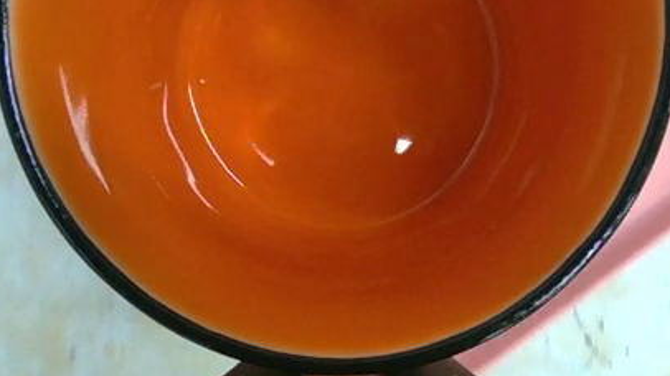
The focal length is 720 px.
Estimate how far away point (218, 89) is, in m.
0.14
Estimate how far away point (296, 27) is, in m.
0.14
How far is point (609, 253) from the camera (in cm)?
26.7
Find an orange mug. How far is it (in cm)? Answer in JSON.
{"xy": [334, 106], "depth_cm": 14.3}
